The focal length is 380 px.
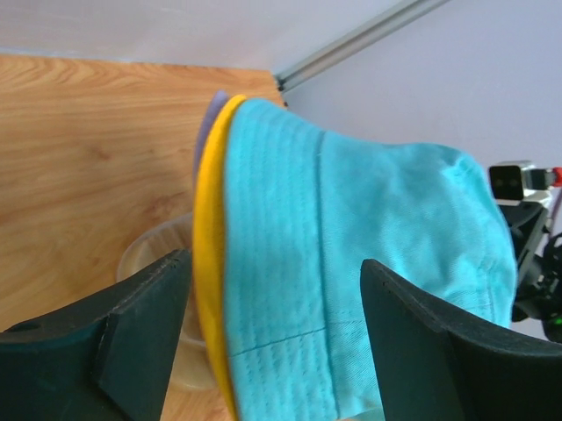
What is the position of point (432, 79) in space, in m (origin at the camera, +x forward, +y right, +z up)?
(0.632, 0.252, 0.218)

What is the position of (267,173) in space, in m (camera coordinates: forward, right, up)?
(0.186, -0.007, 0.018)

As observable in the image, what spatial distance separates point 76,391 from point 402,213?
0.157 m

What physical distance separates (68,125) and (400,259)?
280mm

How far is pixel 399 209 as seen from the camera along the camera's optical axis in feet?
0.612

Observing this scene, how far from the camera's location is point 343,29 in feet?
2.006

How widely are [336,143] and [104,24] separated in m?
0.230

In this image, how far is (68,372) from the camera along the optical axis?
2.45 inches

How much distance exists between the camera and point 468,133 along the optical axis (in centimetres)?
63.2

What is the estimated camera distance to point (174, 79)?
0.438 metres

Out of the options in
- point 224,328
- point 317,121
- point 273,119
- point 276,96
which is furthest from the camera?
point 317,121

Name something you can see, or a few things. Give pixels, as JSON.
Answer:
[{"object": "lavender hat", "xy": [206, 132]}]

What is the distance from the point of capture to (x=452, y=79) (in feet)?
2.031

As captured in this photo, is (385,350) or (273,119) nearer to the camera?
(385,350)

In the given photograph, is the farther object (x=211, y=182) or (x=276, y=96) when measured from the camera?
(x=276, y=96)

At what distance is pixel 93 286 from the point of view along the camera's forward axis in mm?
282

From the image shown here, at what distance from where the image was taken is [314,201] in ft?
0.608

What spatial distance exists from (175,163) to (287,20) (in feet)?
0.773
